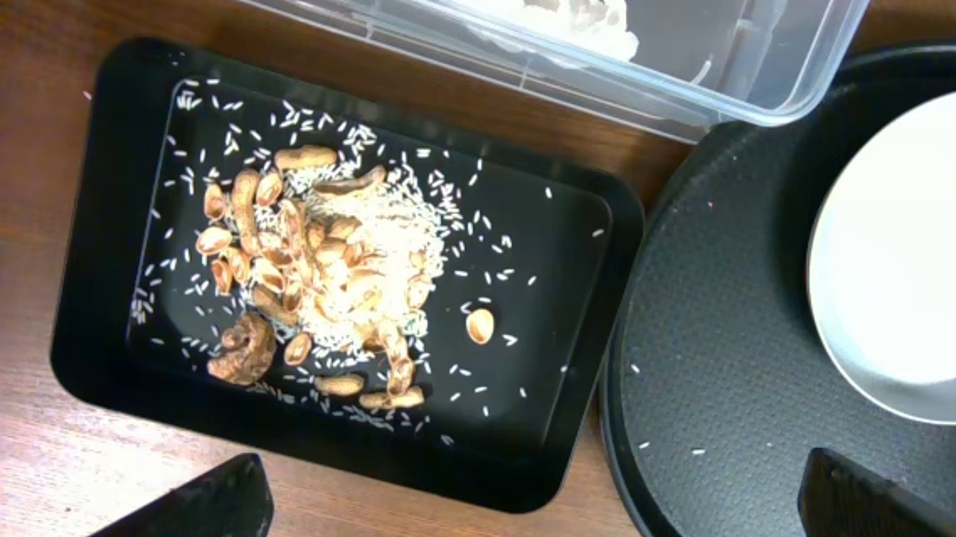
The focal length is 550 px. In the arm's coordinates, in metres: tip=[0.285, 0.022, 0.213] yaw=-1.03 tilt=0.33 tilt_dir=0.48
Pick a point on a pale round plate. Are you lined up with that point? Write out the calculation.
Pale round plate: at (945, 251)
Spot straight below the gripper: (529, 295)
Gap right in the picture ≈ 0.243 m
Gap up in the picture ≈ 0.029 m
Picture right, in the arm's axes = (cos(yaw), sin(yaw)) = (cos(-1.03), sin(-1.03)) = (0.515, -0.857)
Picture up, in the arm's axes = (-sin(yaw), cos(yaw)) = (0.857, 0.515)
Move = gap right * picture right + gap up * picture up = 0.243 * (0.515, -0.857) + 0.029 * (0.857, 0.515) = (0.150, -0.193) m
Goal = tip + move = (0.285, 0.022) + (0.150, -0.193) = (0.435, -0.171) m
Distance to move = sqrt(0.150^2 + (-0.193)^2) = 0.244 m
Lined up (within 0.02 m)? 0.244 >= 0.02, so no
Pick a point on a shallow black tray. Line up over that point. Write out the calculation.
Shallow black tray: at (458, 453)
Spot straight below the gripper: (529, 295)
Gap right in the picture ≈ -0.041 m
Gap up in the picture ≈ -0.097 m
Picture right, in the arm's axes = (cos(yaw), sin(yaw)) = (cos(-1.03), sin(-1.03)) = (0.515, -0.857)
Picture up, in the arm's axes = (-sin(yaw), cos(yaw)) = (0.857, 0.515)
Move = gap right * picture right + gap up * picture up = -0.041 * (0.515, -0.857) + (-0.097) * (0.857, 0.515) = (-0.104, -0.015) m
Goal = tip + move = (0.285, 0.022) + (-0.104, -0.015) = (0.181, 0.007) m
Distance to move = sqrt((-0.104)^2 + (-0.015)^2) = 0.105 m
Lined up before the move (within 0.02 m)? 0.105 >= 0.02, so no
